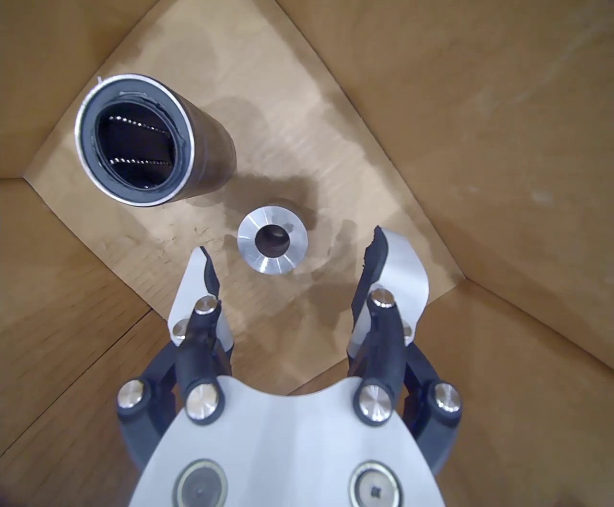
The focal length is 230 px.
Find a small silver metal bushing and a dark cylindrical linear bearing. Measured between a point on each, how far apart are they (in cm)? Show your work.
Small silver metal bushing: pixel (272, 237), depth ≈ 13.0 cm
Dark cylindrical linear bearing: pixel (144, 143), depth ≈ 11.2 cm
Gap across the image ≈ 7.8 cm
Depth gap = 13.0 − 11.2 = 1.8 cm
Total distance = √(gap across the image² + depth gap²) = √(7.8² + 1.8²) = 8.0 cm
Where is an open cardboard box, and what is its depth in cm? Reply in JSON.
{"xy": [308, 119], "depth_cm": 14.8}
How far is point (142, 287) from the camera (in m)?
0.179
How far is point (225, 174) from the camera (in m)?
0.139
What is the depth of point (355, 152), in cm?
15.4
